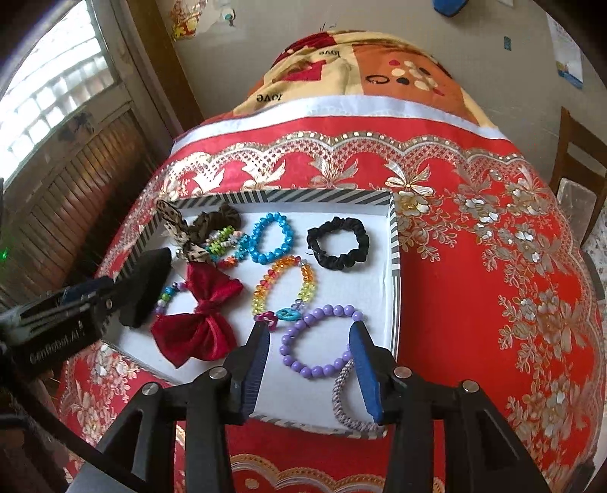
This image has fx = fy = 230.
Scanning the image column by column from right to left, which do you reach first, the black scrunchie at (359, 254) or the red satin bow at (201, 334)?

The black scrunchie

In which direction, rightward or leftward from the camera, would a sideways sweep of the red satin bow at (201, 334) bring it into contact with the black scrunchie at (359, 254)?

Rightward

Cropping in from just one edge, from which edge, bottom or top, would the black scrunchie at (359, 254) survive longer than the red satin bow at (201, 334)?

Bottom

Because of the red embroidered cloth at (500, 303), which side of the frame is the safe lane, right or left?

Left

